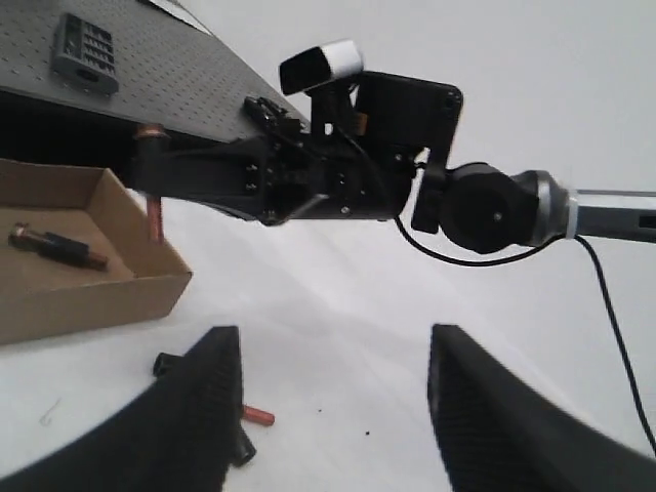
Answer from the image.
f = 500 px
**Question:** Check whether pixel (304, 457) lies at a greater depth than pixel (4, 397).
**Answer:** yes

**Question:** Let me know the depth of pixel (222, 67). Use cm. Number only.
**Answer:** 101.1

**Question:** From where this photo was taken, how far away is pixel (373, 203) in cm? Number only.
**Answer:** 34.2

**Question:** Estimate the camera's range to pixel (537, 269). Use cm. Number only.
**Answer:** 81.8

